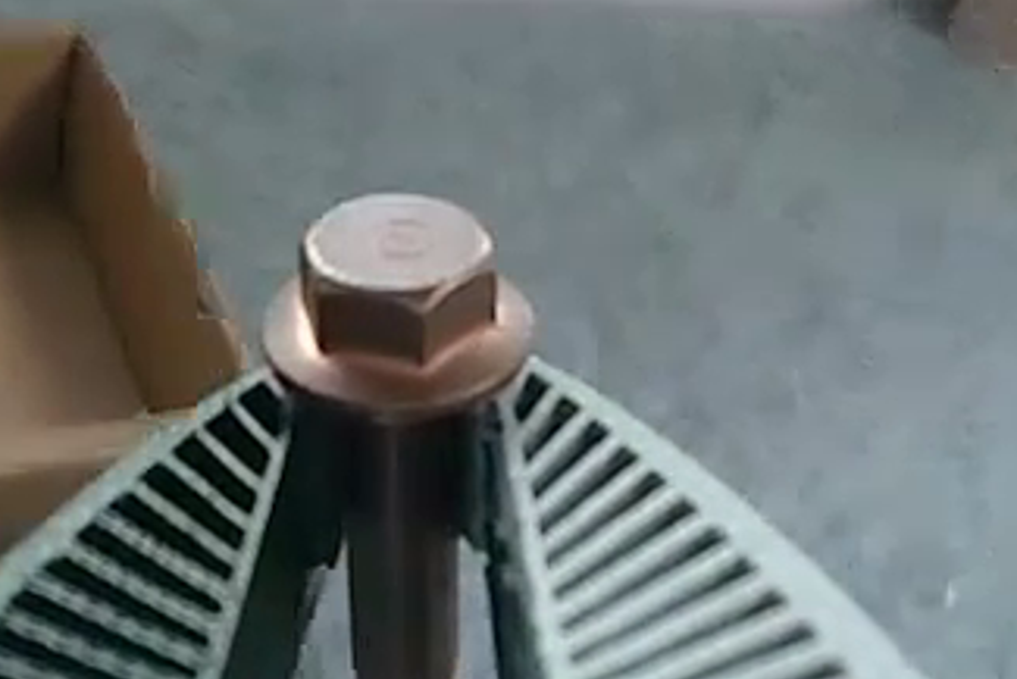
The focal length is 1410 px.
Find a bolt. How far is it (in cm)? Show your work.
Pixel: (395, 264)
Edge pixels: (301, 281), (495, 281)
Size in pixels = 495 - 301 = 194 px
True size ≈ 1.5 cm
Depth = focal length * true size / size in pixels = 1410 * 1.5 / 194 = 10.9 cm
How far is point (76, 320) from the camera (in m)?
0.36
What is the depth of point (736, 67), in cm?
61.4
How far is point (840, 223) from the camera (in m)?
0.52
